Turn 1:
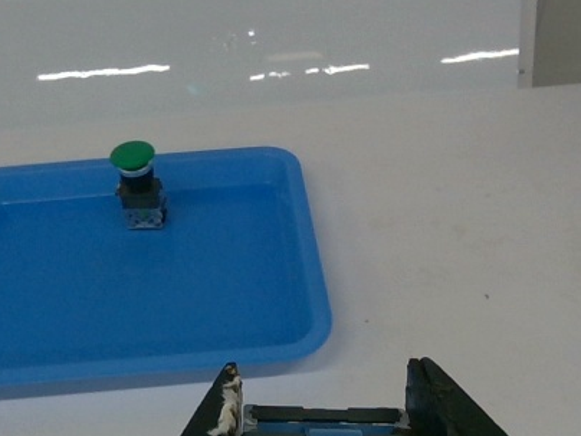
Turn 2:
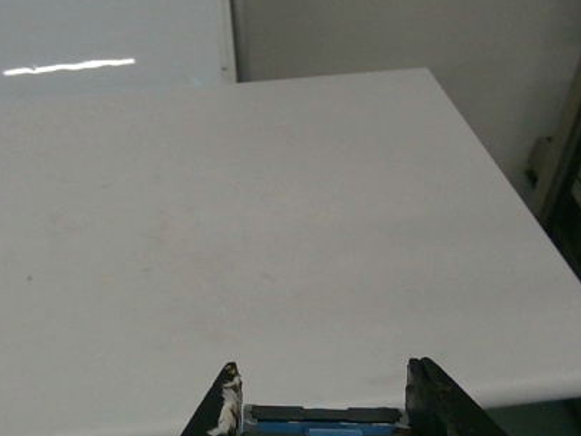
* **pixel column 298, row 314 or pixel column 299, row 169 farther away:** pixel column 299, row 169
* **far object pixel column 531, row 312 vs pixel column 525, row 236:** pixel column 525, row 236
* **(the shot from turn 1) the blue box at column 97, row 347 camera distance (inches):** 17.0
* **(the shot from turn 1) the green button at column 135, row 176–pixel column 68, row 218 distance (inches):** 4.1
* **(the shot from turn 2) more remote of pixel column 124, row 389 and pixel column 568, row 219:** pixel column 568, row 219
